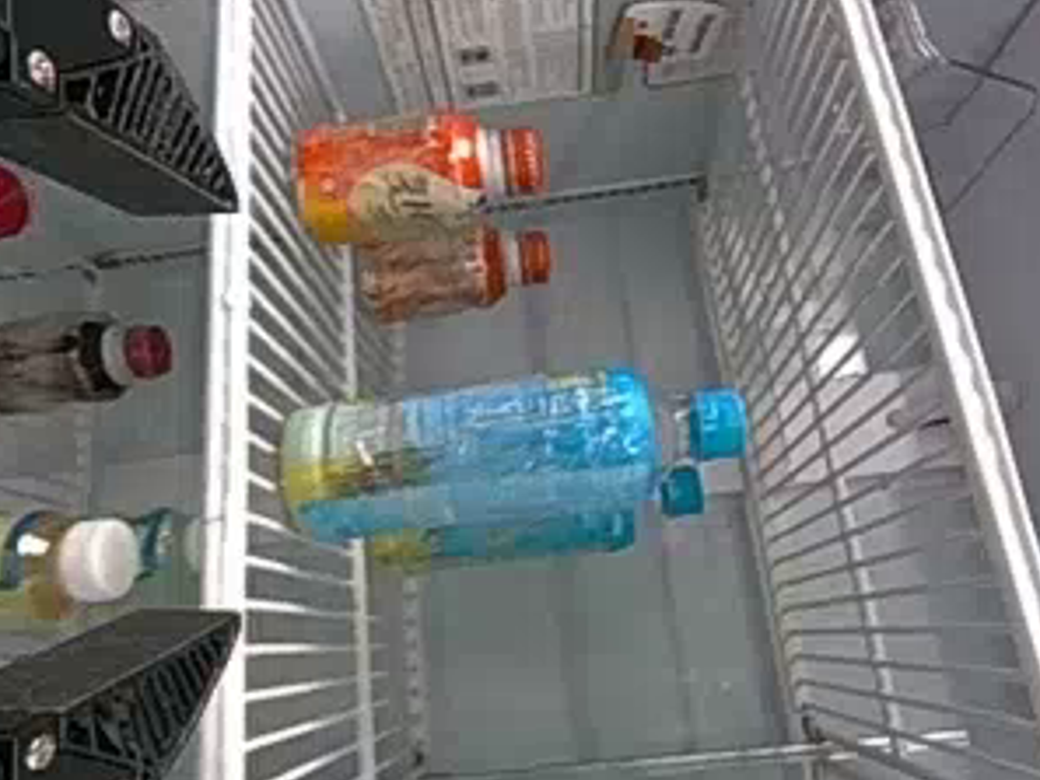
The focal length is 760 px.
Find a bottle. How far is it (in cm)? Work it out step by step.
Location: (54, 362)
Opposite edges: (61, 316), (74, 399)
Span in pixels = sqrt((74 - 61)**2 + (399 - 316)**2) = 84 px
True span ~ 5.8 cm
Depth = focal length * true span / span in pixels = 760 * 5.8 / 84 = 52.5 cm
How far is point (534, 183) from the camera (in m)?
0.412
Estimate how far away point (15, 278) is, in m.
0.659
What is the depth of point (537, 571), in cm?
61.5
